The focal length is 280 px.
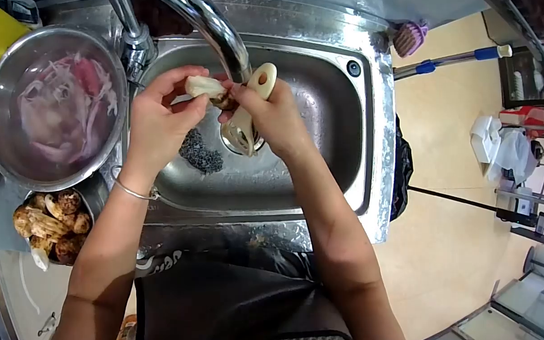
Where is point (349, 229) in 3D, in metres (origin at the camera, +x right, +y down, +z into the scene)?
(0.095, 0.068, 0.317)

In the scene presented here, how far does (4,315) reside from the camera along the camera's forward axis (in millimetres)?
352

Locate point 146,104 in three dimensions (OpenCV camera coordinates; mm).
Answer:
(-122, -67, 249)

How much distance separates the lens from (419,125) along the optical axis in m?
1.60

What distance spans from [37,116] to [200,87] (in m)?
0.32

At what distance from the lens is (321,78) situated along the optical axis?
639 millimetres

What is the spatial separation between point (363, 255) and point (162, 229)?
1.128ft

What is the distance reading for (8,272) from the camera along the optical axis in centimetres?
41.7

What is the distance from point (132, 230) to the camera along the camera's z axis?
0.883 ft

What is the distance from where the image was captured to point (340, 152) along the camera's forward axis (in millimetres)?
697

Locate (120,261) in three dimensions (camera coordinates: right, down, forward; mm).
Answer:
(-166, 104, 264)

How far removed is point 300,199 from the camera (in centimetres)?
34.1

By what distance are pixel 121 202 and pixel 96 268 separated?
0.09 m

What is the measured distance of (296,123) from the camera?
1.010 feet

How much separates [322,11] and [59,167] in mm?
589

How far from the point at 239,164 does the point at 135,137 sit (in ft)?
1.35

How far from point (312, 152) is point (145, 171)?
7.30 inches

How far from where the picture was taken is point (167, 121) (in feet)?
0.86
